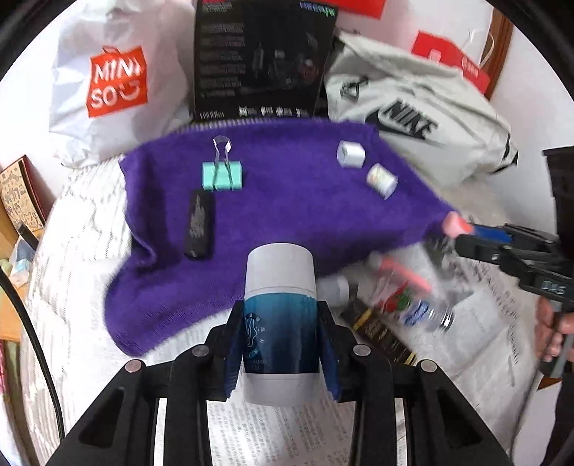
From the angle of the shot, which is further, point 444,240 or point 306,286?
point 444,240

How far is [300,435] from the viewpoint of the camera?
107mm

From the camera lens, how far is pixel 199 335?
0.144 meters

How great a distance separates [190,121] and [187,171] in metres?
0.148

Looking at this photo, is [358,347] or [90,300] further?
[90,300]

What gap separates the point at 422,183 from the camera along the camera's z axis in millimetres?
255

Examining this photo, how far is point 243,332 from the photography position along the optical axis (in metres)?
0.096

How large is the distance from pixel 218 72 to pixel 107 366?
0.378 meters

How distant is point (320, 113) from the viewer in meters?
0.410

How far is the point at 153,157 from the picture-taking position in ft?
0.729

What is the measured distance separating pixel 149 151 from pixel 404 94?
0.387 metres

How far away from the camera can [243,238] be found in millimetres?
198

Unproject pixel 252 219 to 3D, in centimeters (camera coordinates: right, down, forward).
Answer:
(-3.2, -1.3, 21.2)

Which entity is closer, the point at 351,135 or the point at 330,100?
the point at 351,135

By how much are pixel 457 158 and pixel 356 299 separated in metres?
0.315

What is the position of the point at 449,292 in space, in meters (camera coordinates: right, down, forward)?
(0.182, 0.062, 0.200)

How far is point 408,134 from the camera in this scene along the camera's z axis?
31.4 cm

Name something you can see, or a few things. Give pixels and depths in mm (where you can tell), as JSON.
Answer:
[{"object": "black box", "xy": [261, 55], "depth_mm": 263}, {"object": "newspaper", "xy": [269, 433], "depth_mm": 106}, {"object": "purple towel", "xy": [284, 200], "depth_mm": 233}, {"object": "Nike bag", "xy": [414, 114], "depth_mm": 293}, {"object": "clear water bottle", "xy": [414, 300]}, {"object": "green binder clip", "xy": [221, 174], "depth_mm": 226}]
